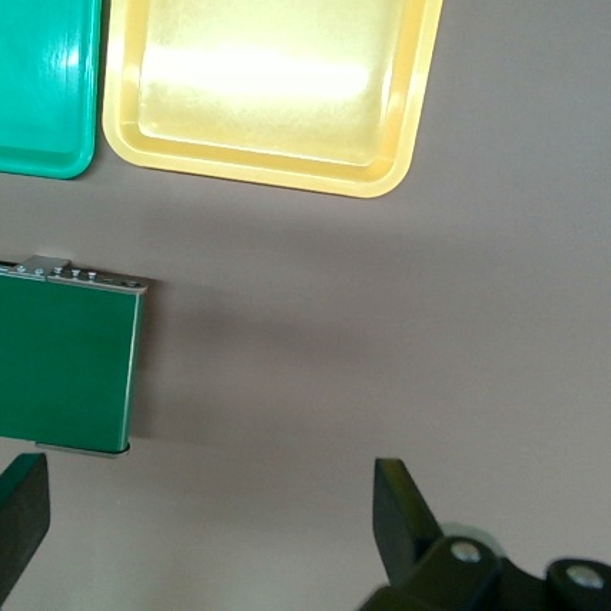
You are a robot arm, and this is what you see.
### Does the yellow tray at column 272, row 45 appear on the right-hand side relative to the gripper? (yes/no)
yes

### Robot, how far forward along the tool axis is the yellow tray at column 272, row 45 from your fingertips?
34.1 cm more.

